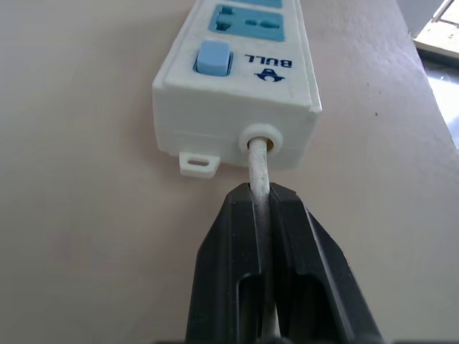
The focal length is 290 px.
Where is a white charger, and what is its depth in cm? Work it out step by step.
Location: (234, 82)
Endpoints: (152, 90), (316, 85)
Size in pixels = sqrt((316 - 152)^2 + (90 - 85)^2) = 164 px
True size ≈ 6.4 cm
Depth = focal length * true size / size in pixels = 290 * 6.4 / 164 = 11.3 cm
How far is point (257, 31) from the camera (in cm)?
13.5
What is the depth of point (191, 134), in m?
0.110
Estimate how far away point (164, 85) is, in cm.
10.1
